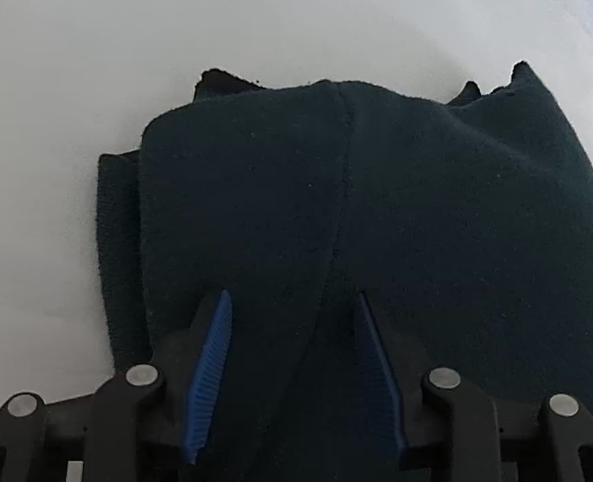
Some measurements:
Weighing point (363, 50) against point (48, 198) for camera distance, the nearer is point (48, 198).
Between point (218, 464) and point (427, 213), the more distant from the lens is point (427, 213).
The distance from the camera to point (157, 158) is 6.7in.
